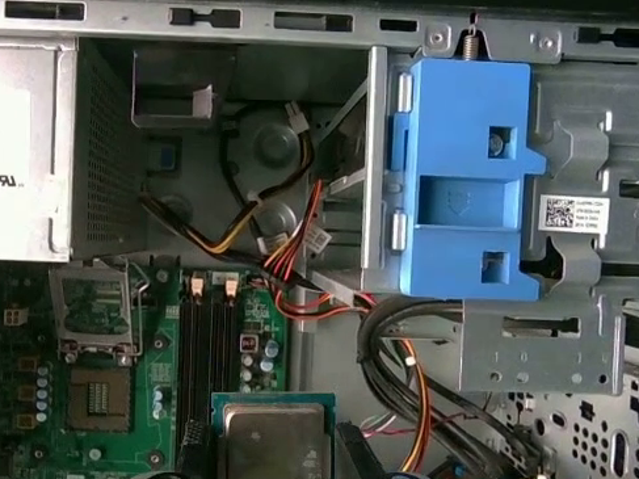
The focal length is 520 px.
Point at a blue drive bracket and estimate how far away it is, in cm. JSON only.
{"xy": [459, 148], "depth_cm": 17.6}
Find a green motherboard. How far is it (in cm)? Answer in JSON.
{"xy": [30, 423], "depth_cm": 32.6}
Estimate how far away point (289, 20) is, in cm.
17.8
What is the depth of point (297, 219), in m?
0.34
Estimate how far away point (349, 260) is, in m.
0.34
